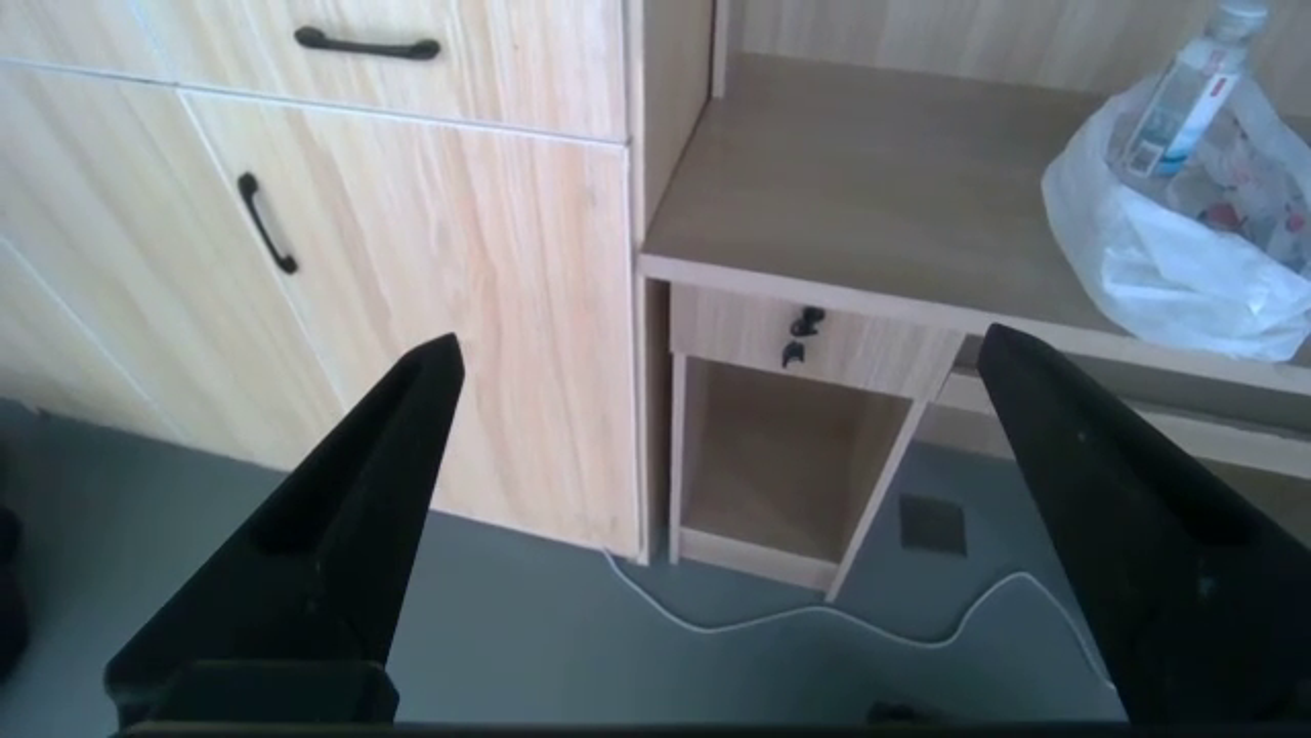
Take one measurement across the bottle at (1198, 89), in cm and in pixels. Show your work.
Physical span ≈ 5.2 cm
Edge pixels: (1167, 69), (1221, 105)
Apparent span = √((1221 - 1167)² + (105 - 69)²) = 65 px
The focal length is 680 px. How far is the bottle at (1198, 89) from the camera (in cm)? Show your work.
Distance = focal length · physical span / apparent span = 680 · 5.2 / 65 = 54.4 cm
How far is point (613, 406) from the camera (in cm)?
74.3
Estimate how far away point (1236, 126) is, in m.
0.600
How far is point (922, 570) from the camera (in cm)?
102.6
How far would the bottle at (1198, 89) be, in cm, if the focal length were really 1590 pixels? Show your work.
Distance = focal length · physical span / apparent span = 1590 · 5.2 / 65 = 127.2 cm
